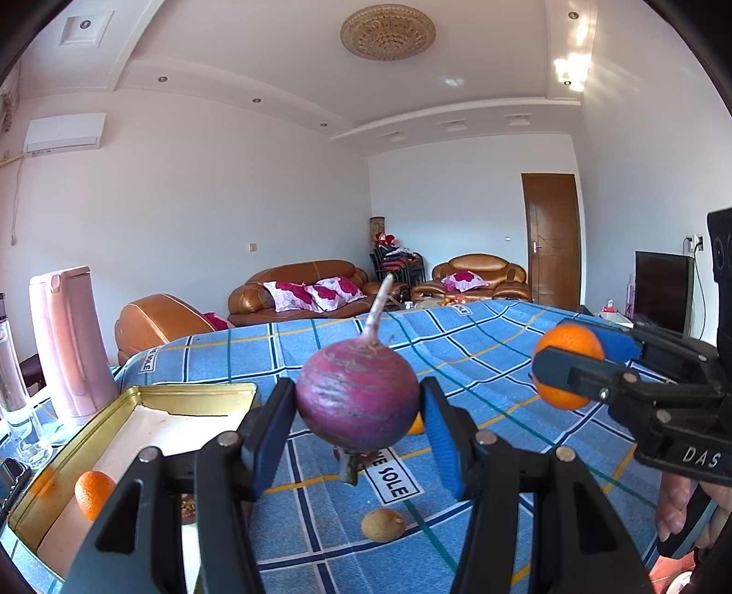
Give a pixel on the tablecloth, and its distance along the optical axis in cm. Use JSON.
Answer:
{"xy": [481, 347], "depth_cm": 46.9}

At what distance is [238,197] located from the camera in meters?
2.637

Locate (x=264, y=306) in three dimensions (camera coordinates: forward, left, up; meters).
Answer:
(2.476, 0.929, -0.079)

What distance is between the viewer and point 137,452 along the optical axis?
0.195 meters

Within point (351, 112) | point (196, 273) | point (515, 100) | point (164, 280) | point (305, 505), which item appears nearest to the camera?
point (305, 505)

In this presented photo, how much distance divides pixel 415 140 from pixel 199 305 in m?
3.948

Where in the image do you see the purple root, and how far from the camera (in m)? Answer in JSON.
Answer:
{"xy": [358, 403], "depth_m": 0.093}

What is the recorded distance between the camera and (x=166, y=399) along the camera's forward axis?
0.277 metres

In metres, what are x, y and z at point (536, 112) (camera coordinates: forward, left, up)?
(2.661, -2.285, 2.502)

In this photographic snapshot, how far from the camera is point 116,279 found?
5.312 feet

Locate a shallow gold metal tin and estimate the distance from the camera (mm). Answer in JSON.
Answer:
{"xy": [134, 403], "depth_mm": 258}

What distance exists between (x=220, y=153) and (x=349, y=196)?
2.269 metres

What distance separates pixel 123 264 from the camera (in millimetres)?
1673

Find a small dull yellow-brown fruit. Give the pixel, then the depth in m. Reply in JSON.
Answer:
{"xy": [384, 525], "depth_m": 0.136}

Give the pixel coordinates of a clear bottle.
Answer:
(7,361)

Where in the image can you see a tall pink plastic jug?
[72, 340]

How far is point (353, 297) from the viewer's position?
3.145m

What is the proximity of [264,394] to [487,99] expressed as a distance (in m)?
4.018

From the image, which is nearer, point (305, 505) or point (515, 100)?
point (305, 505)

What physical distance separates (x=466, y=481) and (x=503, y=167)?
4641 mm

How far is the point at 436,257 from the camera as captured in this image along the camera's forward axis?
4.384 m

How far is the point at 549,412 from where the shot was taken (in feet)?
0.852

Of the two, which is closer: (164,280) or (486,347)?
(486,347)
